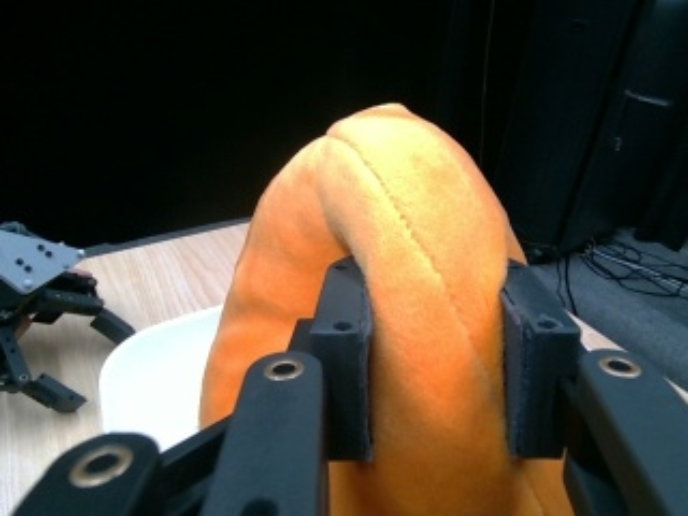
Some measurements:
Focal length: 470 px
1. What distance separates the spot at pixel (209,284) from the camera? I need it in feet. Answer in a sentence.
Seen from the camera, the spot at pixel (209,284) lies at a depth of 1.8 ft.
2. Where along the depth axis is the spot at pixel (506,164), counting from the camera? I need it in feet. Answer in a sentence.
The spot at pixel (506,164) lies at roughly 5.1 ft from the camera.
3. The spot at pixel (441,452) or the spot at pixel (502,102), farther from camera? Answer in a sentence.
From the camera's viewpoint, the farther of the spot at pixel (441,452) and the spot at pixel (502,102) is the spot at pixel (502,102).
4. Are the camera and the spot at pixel (469,48) separated by more than 3 ft?
yes
